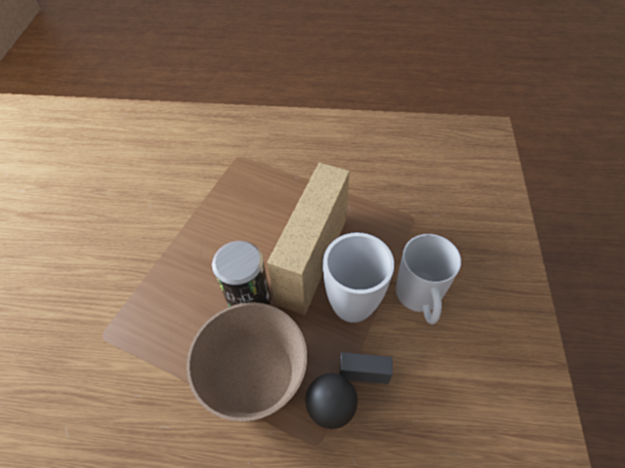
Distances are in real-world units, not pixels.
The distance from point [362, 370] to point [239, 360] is 17.4 centimetres.
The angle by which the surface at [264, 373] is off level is 0 degrees.
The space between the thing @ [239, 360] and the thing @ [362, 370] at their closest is 4.7 centimetres.
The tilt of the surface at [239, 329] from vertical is 18 degrees.
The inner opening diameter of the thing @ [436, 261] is 7.4 centimetres.
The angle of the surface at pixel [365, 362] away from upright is 90 degrees.
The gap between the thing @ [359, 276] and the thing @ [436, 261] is 2.3 centimetres.
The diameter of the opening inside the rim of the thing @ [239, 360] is 14.5 centimetres.
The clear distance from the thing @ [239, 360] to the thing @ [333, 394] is 1.4 centimetres.
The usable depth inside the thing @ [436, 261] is 9.7 centimetres.
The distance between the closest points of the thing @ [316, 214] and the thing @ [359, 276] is 1.6 centimetres.
